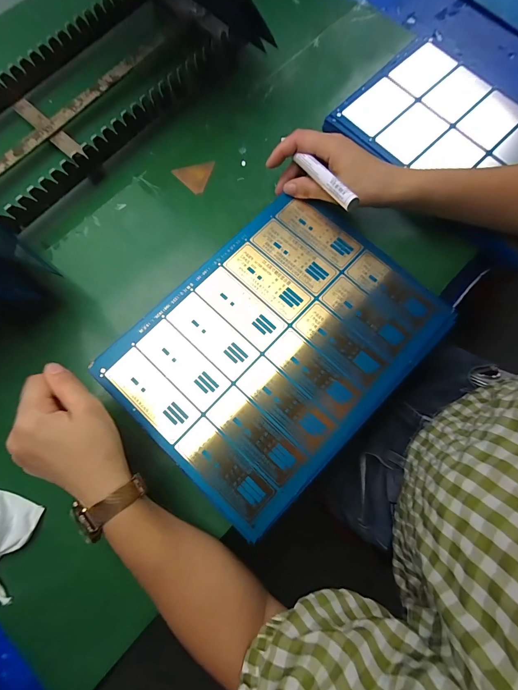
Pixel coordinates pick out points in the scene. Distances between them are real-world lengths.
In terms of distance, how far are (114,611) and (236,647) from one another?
0.130 meters

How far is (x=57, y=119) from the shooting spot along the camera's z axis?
15.63 inches

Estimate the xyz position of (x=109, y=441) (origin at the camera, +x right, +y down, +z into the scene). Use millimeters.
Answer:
(-117, 77, 240)

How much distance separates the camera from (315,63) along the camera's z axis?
1.419 feet

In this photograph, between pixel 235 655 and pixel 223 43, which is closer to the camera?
pixel 235 655

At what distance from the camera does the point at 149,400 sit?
299 mm

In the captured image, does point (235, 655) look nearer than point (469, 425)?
Yes

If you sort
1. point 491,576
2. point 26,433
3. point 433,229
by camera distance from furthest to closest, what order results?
point 433,229
point 26,433
point 491,576

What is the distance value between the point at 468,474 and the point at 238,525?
191 millimetres

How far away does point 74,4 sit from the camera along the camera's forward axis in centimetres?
50.8

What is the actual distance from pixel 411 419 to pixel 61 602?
42.9 centimetres

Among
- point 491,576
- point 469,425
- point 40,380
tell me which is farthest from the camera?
point 469,425

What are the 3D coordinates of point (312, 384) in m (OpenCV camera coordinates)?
(0.054, 0.041, 0.295)

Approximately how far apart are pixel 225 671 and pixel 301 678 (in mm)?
75

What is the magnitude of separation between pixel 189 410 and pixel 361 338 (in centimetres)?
18.8

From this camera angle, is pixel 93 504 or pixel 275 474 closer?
pixel 93 504

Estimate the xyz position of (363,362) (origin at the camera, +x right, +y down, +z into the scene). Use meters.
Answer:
(0.106, 0.019, 0.299)

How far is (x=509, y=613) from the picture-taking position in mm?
147

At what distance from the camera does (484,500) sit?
0.192 meters

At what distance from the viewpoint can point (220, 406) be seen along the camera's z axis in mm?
295

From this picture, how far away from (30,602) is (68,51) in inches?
24.90

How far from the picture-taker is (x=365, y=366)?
0.978ft

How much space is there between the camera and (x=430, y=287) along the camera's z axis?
13.83 inches
